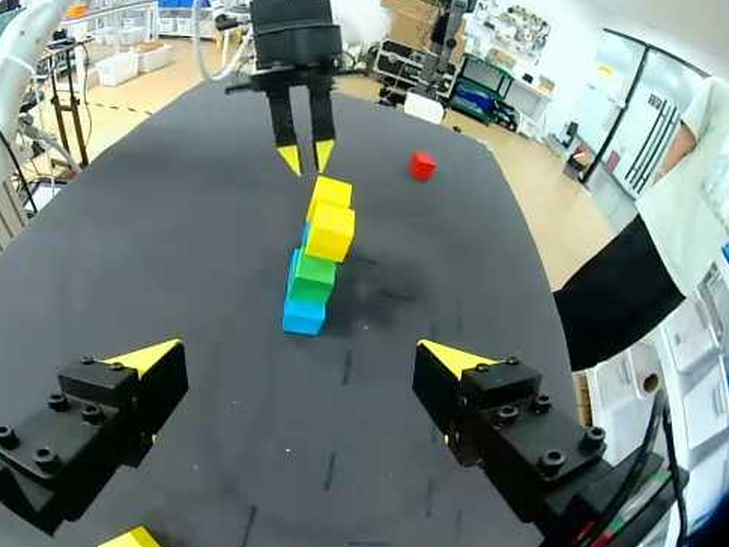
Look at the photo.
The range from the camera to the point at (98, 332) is 19.1 centimetres.
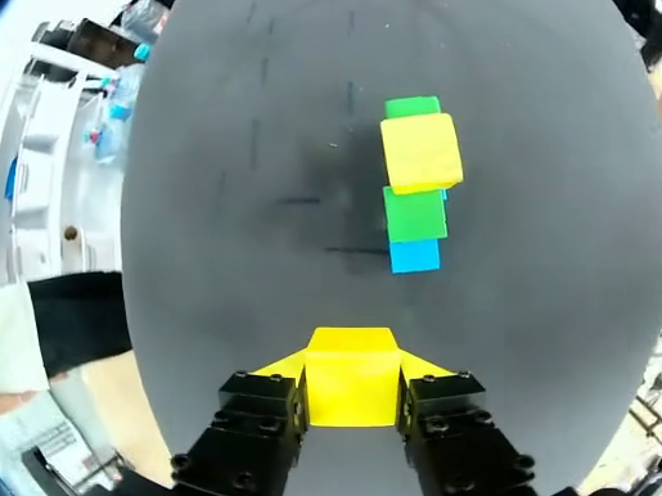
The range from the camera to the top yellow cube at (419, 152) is 10.2 centimetres.
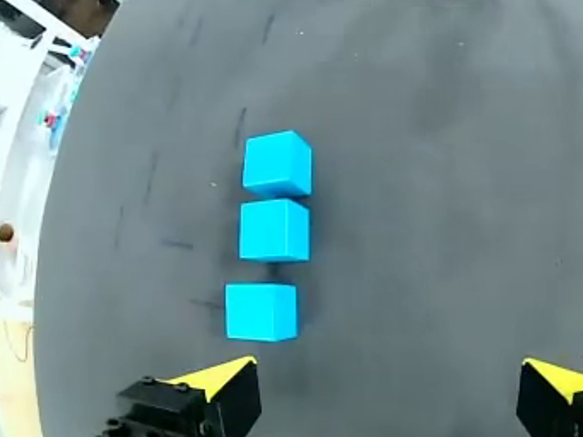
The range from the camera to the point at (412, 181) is 19.3 centimetres.
